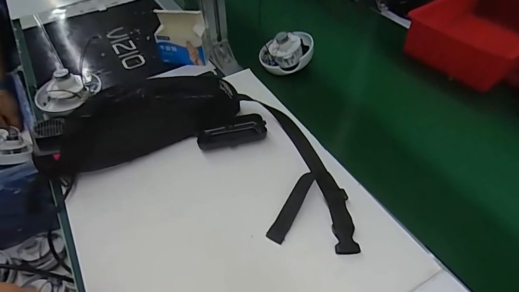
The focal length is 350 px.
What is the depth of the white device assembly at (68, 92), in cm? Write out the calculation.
Opposite edges: (43, 112), (94, 74)
Real size: about 11.5 cm
Size in the image = sqrt((94 - 43)^2 + (112 - 74)^2) = 64 px
Depth = focal length * real size / size in the image = 350 * 11.5 / 64 = 62.9 cm
